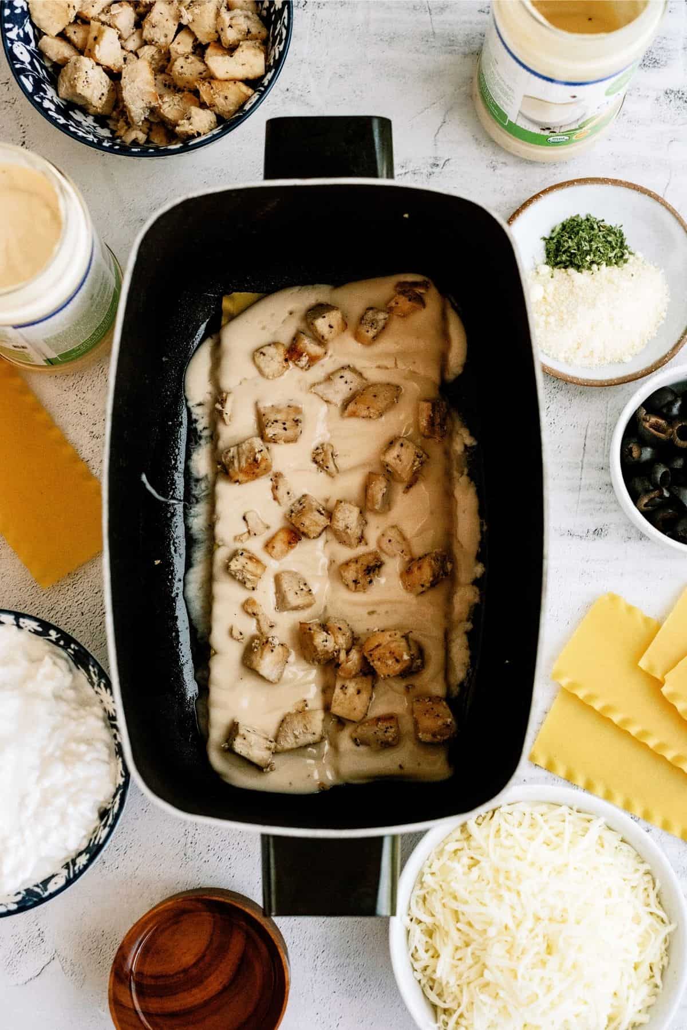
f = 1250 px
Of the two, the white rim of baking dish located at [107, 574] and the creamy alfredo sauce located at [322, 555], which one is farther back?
the creamy alfredo sauce
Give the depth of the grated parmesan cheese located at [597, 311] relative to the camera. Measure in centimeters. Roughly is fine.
approximately 71 centimeters
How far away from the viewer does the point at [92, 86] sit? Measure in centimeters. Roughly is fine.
approximately 68 centimeters
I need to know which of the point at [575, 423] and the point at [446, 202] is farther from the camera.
the point at [575, 423]
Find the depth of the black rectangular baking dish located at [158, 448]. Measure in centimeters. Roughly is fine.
approximately 70 centimeters
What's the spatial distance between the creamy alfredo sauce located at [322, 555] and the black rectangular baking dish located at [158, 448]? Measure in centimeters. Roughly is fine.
approximately 11 centimeters
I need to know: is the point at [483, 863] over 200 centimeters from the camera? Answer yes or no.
no
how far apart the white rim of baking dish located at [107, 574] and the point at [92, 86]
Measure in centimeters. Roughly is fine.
approximately 27 centimeters
